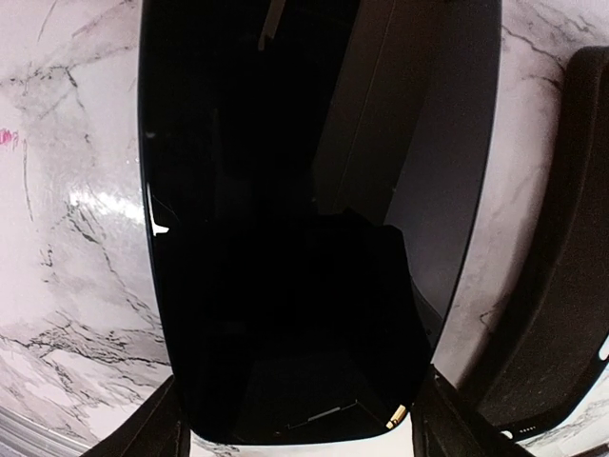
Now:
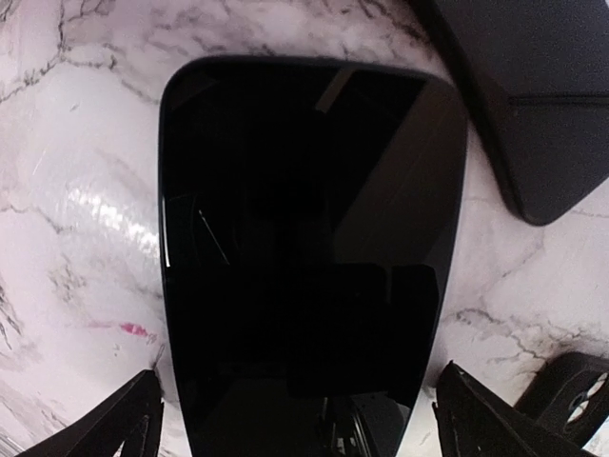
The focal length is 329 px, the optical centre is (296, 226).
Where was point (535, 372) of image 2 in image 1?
[550, 81]
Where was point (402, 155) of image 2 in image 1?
moved
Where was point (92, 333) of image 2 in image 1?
out of view
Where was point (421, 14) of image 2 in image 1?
out of view
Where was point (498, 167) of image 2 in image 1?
moved
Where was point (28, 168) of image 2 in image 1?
out of view
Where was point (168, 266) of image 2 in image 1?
moved
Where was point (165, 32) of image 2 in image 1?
out of view
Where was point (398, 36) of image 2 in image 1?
out of view
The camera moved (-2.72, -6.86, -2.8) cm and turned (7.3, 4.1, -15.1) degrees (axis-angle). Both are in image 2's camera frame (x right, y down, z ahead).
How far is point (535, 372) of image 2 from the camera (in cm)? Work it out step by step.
Same point in image 1: (550, 81)
Lens distortion: too large to triangulate
Depth by eye ≈ 9.7 cm
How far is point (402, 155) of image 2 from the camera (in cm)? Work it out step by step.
Same point in image 1: it moved, so can't triangulate
Depth by eye ≈ 7.4 cm
